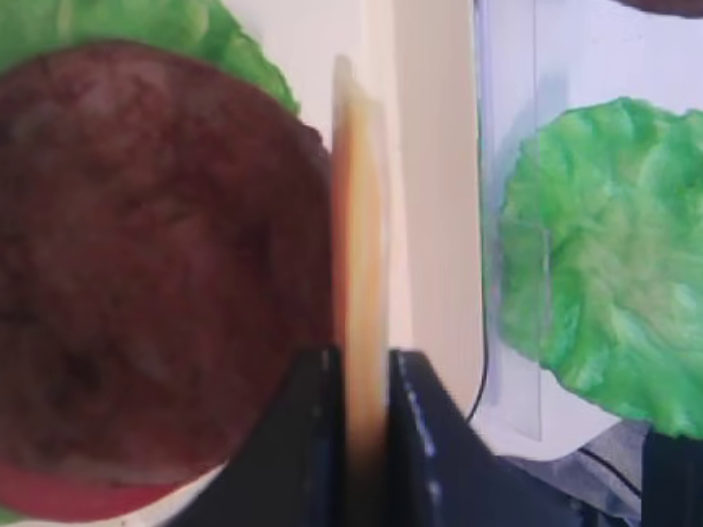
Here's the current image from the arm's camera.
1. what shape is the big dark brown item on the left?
round, like a disc
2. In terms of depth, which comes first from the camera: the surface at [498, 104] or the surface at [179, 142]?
It looks like the surface at [179, 142] is nearer.
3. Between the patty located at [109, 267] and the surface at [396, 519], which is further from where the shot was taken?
Looks like the patty located at [109, 267].
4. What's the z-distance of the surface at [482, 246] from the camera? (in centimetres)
I'd say 24.8 centimetres.
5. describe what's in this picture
A close-up from above of a large brown patty with green lettuce-like pieces around it on white surfaces, with a blurry orange gripper finger in front and another brown piece partly visible at the top right.
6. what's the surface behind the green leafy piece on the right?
a white, smooth surface
